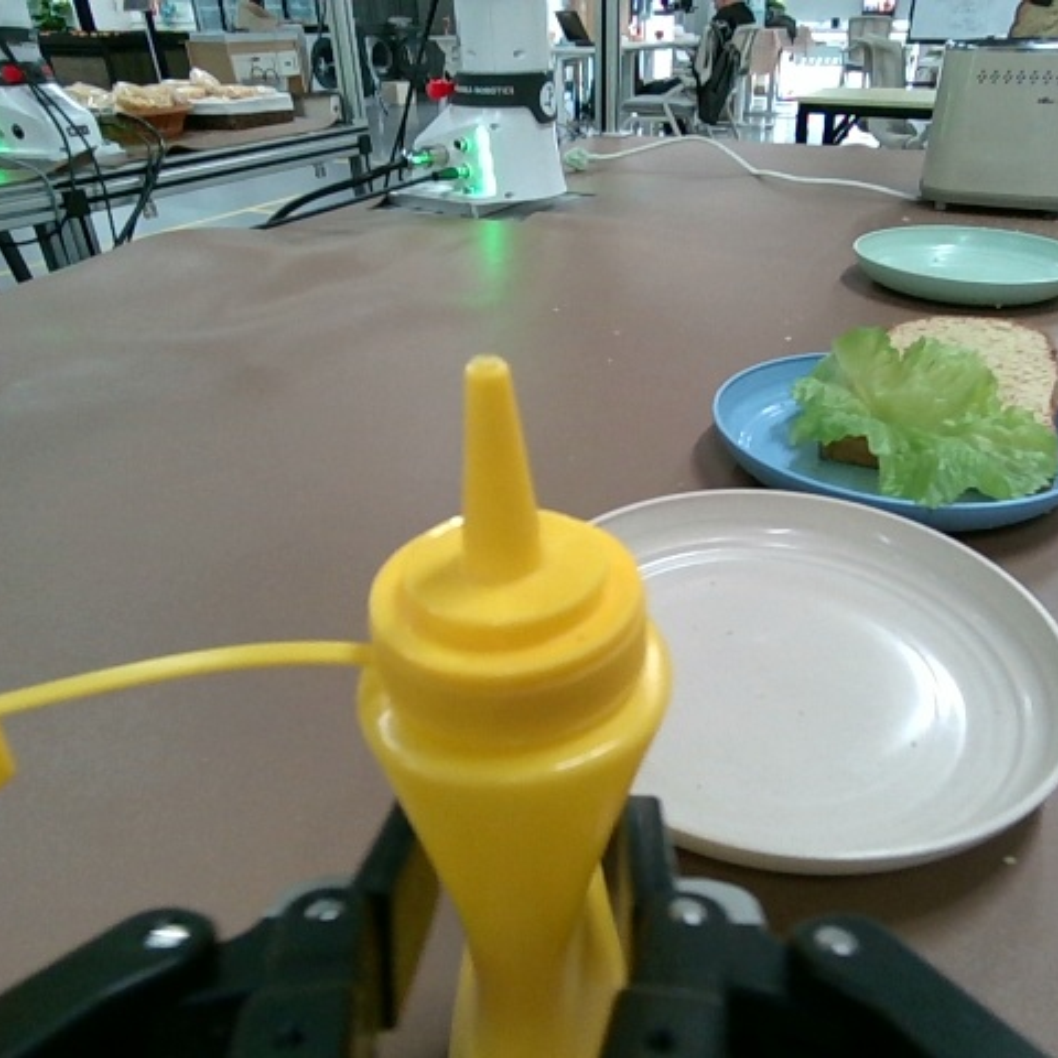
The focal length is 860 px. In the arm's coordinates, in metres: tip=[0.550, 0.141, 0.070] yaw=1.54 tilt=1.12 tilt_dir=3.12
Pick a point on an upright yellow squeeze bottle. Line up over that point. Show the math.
Upright yellow squeeze bottle: at (514, 664)
Where the gripper would land: (553, 1049)
Error right in the image ≈ 0.004 m
Error up in the image ≈ -0.027 m, after correcting for the viewing angle (in raw pixels, the point is above the landing spot)
Image right, in the arm's axes = (cos(yaw), sin(yaw)) = (cos(1.54), sin(1.54)) = (0.031, 1.000)
Image up, in the arm's axes = (-sin(yaw), cos(yaw)) = (-1.000, 0.031)
Move = error right × image right + error up × image up = 0.004 × (0.031, 1.000) + (-0.027) × (-1.000, 0.031) = (0.027, 0.003) m
Goal = tip + move = (0.550, 0.141) + (0.027, 0.003) = (0.577, 0.144) m
Length of the move = √(0.027² + 0.003²) = 0.027 m
Lined up already (within 0.02 m)? 0.027 ≥ 0.02, so no
